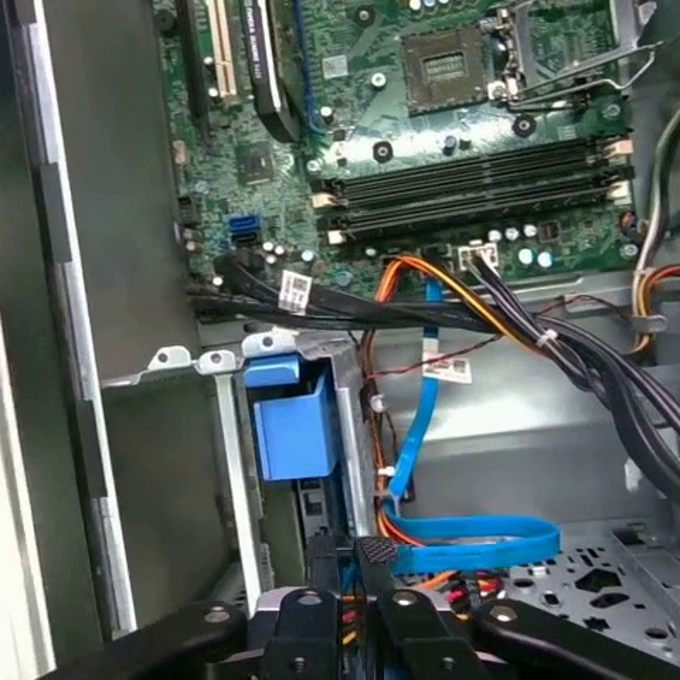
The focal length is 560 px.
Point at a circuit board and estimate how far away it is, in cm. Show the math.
Position in the image: (394, 95)
Opposite edges: (174, 148), (588, 148)
Size in pixels = 588 − 174 = 414 px
True size ≈ 22.3 cm
Distance from the camera = focal length × true size / size in pixels = 560 × 22.3 / 414 = 30.2 cm
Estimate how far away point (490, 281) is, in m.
0.259
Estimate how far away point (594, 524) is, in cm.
31.5
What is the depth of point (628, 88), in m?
0.292
